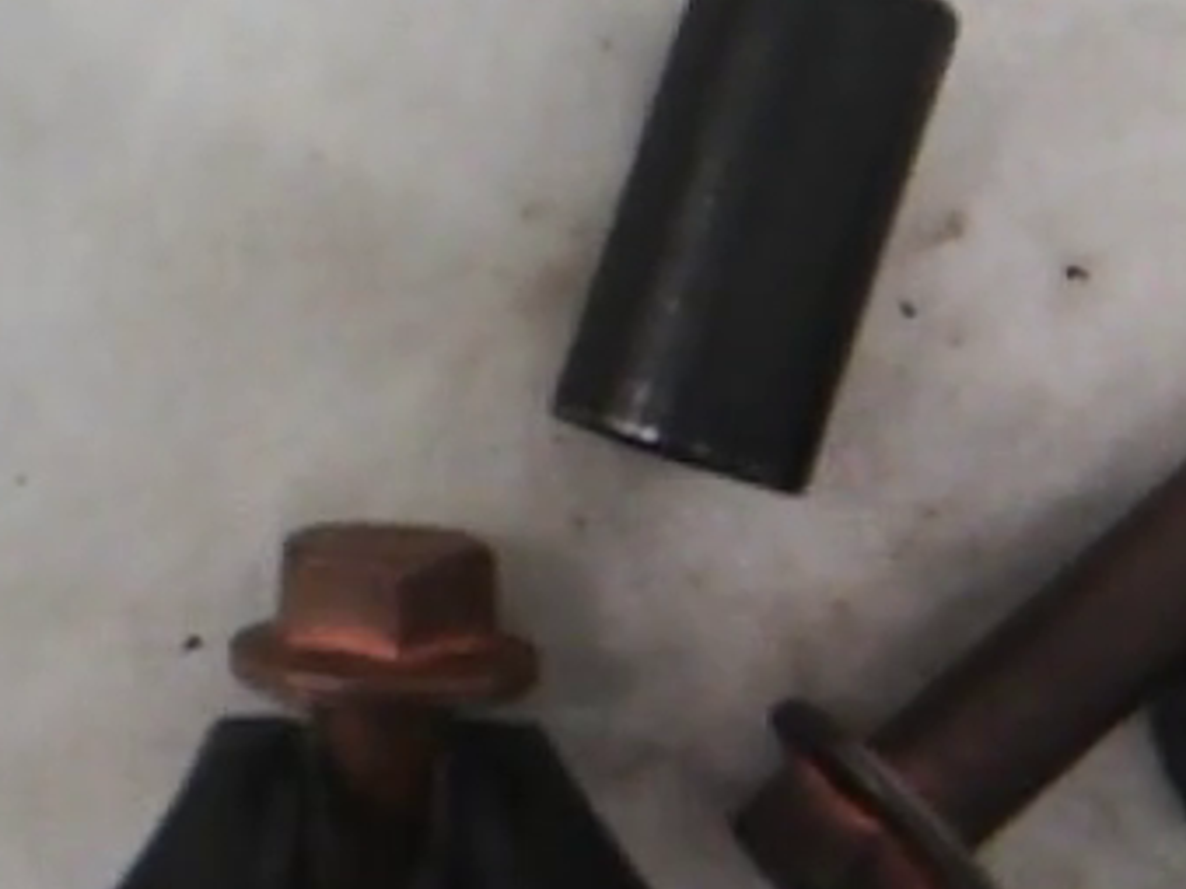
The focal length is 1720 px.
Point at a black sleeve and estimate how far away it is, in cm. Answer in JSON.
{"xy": [757, 218], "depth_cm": 12.4}
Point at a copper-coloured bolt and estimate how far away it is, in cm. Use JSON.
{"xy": [376, 628], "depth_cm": 11.6}
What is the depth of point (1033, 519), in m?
0.139
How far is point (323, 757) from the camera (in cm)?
11.5
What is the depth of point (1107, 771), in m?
0.139
